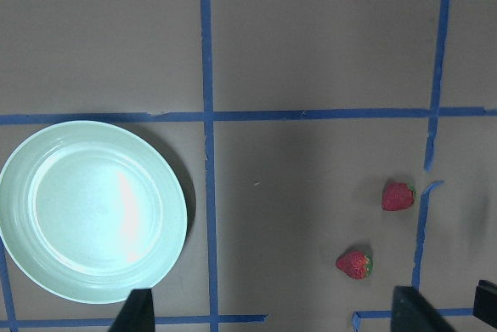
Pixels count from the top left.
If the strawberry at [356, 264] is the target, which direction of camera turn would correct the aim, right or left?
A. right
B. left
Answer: A.
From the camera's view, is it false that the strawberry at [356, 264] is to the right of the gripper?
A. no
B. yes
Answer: A.
